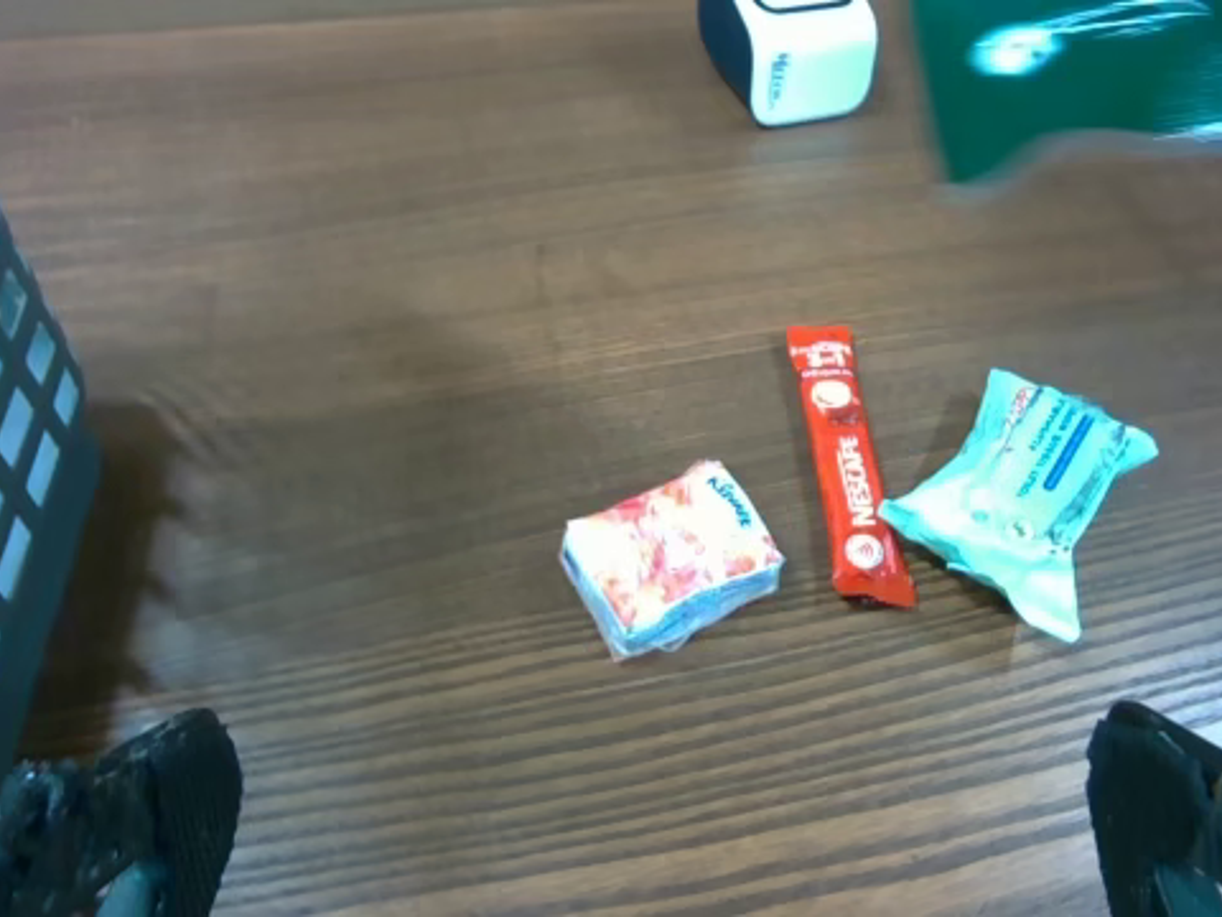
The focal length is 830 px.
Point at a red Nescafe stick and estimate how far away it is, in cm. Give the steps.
Position in the image: (843, 459)
Edge pixels: (816, 475), (878, 460)
Size in the image = sqrt((878 - 816)**2 + (475 - 460)**2) = 64 px
Physical size ~ 2.8 cm
Distance from the camera = focal length * physical size / size in the image = 830 * 2.8 / 64 = 36.3 cm
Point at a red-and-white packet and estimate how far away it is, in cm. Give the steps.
Position in the image: (670, 559)
Edge pixels: (586, 605), (758, 509)
Size in the image = sqrt((758 - 586)**2 + (605 - 509)**2) = 197 px
Physical size ~ 7.3 cm
Distance from the camera = focal length * physical size / size in the image = 830 * 7.3 / 197 = 30.8 cm
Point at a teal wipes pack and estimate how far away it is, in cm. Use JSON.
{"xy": [1027, 480], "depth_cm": 32.9}
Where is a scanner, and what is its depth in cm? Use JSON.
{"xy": [790, 54], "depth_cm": 50.2}
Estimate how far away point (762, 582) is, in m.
0.312
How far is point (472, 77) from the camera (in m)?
0.550
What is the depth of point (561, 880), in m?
0.263
